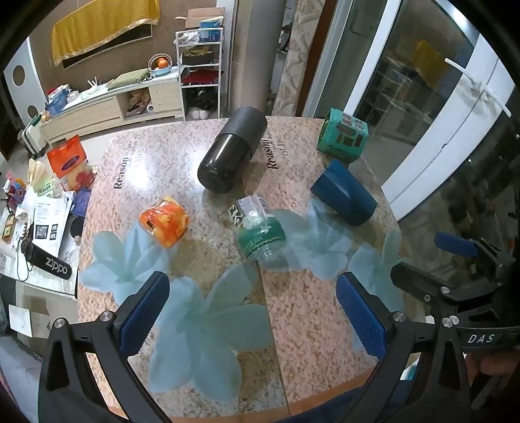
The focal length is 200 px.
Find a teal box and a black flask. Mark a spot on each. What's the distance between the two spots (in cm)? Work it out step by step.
Teal box: at (343, 140), depth ~ 36.4 cm
Black flask: at (232, 155), depth ~ 31.1 cm
Gap across the image ~ 22.5 cm
Depth gap = 36.4 - 31.1 = 5.3 cm
Straight-line distance = sqrt(gap across the image**2 + depth gap**2) = sqrt(22.5**2 + 5.3**2) = 23.1 cm
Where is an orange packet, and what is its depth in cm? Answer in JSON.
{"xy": [164, 223], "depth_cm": 24.4}
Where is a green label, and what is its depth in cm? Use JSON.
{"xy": [258, 233], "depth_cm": 25.2}
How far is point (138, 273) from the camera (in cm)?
26.3
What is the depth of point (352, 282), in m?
0.094
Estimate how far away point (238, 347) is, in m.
0.235
